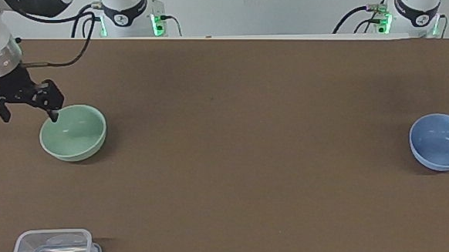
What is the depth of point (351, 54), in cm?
122.6
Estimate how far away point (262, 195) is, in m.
0.982
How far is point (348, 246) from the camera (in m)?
0.921
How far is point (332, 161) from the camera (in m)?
1.034
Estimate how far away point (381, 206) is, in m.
0.972
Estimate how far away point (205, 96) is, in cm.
113.5
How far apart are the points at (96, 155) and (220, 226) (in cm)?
31.4
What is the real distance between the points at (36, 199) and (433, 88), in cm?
92.8
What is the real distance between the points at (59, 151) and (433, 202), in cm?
79.8
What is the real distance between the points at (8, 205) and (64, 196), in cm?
10.9
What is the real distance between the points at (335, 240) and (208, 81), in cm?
49.8
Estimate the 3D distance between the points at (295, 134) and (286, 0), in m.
1.013
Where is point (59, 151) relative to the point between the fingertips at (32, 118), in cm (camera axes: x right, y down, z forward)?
1.7, 6.9, 8.1
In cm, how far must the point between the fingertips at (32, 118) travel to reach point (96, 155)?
14.9
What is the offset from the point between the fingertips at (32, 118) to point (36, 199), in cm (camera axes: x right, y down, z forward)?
-0.9, 16.5, 3.6
